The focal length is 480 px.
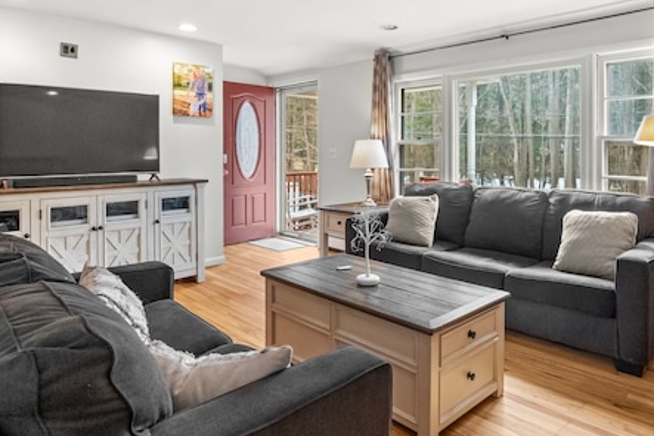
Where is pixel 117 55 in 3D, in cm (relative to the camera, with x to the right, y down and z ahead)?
(-189, -147, 427)

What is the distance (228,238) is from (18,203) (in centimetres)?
293

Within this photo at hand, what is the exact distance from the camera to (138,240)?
4.14 m

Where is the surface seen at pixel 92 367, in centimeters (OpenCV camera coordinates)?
(-40, 26, 84)

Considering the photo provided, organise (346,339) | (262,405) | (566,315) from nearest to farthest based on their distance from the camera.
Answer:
(262,405), (346,339), (566,315)

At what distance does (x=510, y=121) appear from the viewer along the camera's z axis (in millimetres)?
4357

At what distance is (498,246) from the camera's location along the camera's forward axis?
149 inches

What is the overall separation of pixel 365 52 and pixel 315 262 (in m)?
3.13

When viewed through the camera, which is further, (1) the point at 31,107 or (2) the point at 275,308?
(1) the point at 31,107

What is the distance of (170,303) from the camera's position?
2.37 metres

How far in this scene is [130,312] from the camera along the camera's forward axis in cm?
157

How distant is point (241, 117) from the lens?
6262 millimetres

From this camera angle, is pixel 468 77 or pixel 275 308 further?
pixel 468 77

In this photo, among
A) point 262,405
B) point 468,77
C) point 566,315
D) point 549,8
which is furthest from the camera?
point 468,77

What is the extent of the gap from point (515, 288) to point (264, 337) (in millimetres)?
1639

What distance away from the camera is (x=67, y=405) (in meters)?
0.80

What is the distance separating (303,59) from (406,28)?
1.71 meters

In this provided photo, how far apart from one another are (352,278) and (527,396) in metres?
1.06

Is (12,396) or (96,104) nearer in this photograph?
(12,396)

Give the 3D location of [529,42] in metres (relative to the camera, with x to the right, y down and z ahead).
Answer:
(1.75, -1.52, 4.11)

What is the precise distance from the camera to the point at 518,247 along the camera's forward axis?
366 cm

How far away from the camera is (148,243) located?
4.21m

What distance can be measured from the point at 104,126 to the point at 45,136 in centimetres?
47
